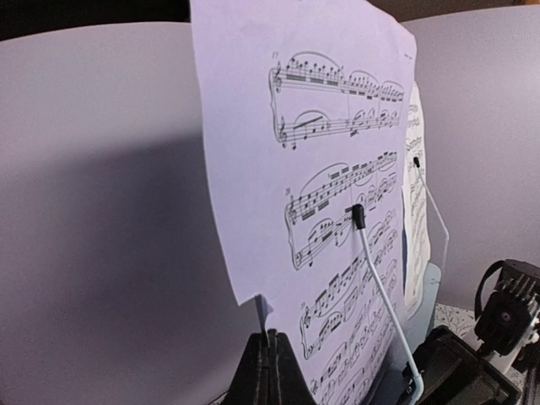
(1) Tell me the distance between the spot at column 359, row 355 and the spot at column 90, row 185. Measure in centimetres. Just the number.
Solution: 47.1
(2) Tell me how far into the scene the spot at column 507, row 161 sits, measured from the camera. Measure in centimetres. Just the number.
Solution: 61.5
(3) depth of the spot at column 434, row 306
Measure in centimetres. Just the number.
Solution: 32.2
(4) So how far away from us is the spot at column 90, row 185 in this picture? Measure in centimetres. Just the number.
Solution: 43.3
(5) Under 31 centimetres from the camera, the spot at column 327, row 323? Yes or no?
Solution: Yes.
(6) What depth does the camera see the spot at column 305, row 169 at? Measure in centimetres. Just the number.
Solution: 10.5
